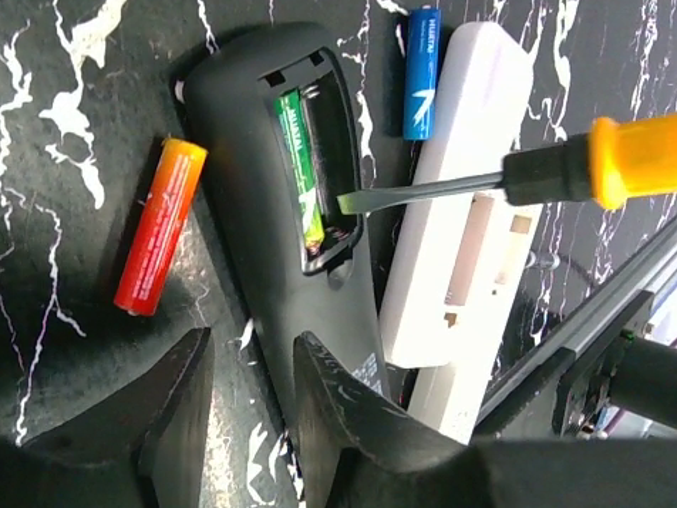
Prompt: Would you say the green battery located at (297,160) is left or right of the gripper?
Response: right

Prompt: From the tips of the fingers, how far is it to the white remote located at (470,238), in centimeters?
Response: 12.0 centimeters

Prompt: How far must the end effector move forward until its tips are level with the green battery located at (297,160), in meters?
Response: 0.031 meters

